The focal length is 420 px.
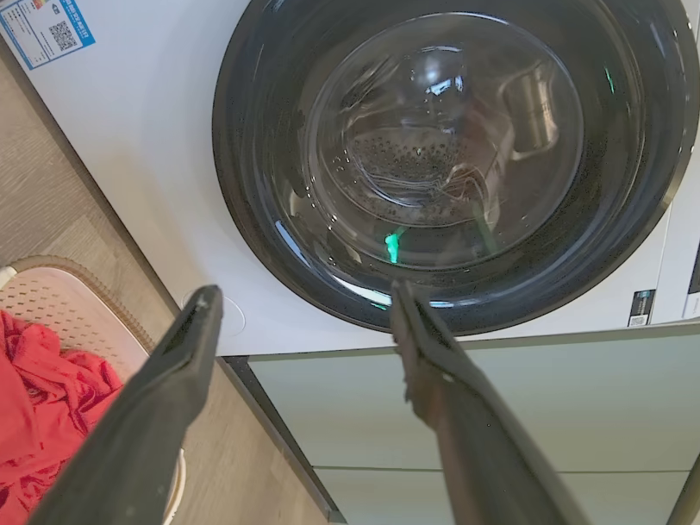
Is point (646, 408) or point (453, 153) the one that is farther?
point (646, 408)

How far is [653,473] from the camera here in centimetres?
84.3

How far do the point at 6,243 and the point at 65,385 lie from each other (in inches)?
7.21

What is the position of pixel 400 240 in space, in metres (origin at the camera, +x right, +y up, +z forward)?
(0.063, 0.029, 0.547)

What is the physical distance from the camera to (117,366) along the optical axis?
472mm

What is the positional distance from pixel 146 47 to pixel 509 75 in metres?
0.375

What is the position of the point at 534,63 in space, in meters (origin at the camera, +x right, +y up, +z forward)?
(0.173, 0.188, 0.401)

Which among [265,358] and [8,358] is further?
[265,358]

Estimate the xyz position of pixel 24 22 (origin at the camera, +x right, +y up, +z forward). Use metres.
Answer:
(-0.362, 0.267, 0.423)

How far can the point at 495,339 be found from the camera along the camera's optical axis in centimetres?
65.3

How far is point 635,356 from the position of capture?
641 mm

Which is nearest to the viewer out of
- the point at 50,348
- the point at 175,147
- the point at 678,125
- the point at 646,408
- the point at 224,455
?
the point at 678,125

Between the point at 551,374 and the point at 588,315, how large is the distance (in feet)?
0.515

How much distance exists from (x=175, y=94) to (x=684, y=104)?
487 mm

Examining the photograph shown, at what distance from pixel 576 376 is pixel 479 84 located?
19.33 inches

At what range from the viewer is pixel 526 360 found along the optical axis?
26.65 inches

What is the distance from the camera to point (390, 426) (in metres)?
0.859

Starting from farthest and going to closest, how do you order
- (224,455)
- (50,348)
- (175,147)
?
(224,455)
(175,147)
(50,348)

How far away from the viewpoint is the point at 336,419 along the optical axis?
0.873m

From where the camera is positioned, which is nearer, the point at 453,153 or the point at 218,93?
the point at 218,93

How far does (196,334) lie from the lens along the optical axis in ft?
0.282

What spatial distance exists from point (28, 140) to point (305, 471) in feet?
3.093

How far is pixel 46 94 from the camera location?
0.478 metres
